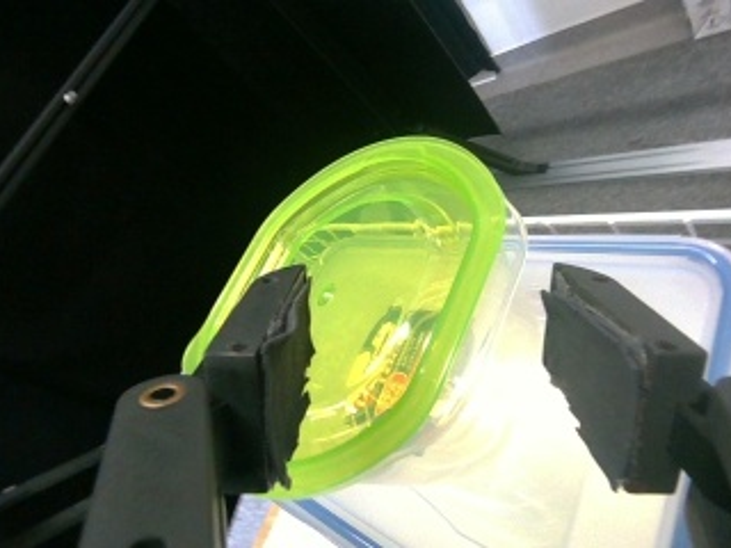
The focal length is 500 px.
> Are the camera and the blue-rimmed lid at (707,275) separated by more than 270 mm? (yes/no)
No.
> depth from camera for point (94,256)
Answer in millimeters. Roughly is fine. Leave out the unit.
1118
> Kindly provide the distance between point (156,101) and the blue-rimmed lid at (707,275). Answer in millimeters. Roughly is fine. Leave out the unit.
1258
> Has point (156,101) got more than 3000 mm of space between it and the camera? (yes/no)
No.
